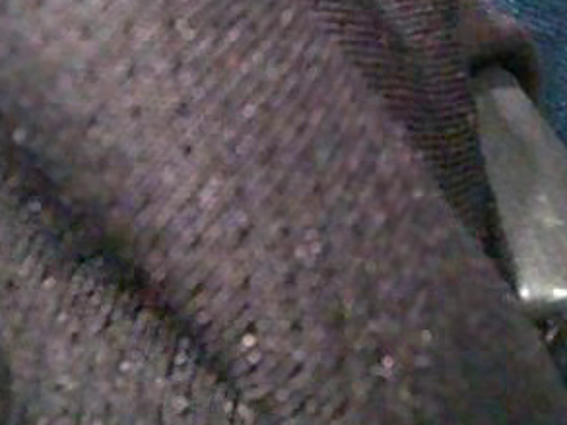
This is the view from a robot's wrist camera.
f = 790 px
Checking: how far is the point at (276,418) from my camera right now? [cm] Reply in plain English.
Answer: The point at (276,418) is at a depth of 5.7 cm.
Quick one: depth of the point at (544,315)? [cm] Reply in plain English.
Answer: From where the picture was taken, the point at (544,315) is about 6.3 cm away.
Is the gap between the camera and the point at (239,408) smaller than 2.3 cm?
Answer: Nope.
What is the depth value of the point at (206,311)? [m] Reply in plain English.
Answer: The depth of the point at (206,311) is 0.057 m.
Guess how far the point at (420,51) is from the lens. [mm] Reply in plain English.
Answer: From the viewpoint of this photo, the point at (420,51) is 68 mm away.
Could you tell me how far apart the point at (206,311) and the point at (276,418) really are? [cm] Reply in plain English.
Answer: The segment joining the point at (206,311) and the point at (276,418) has a length of 0.9 cm.
